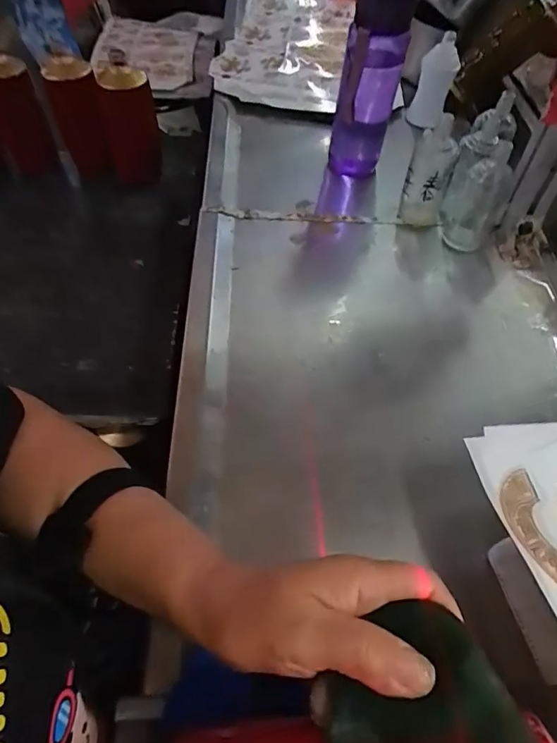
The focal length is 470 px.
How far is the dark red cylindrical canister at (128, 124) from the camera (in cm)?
79.4
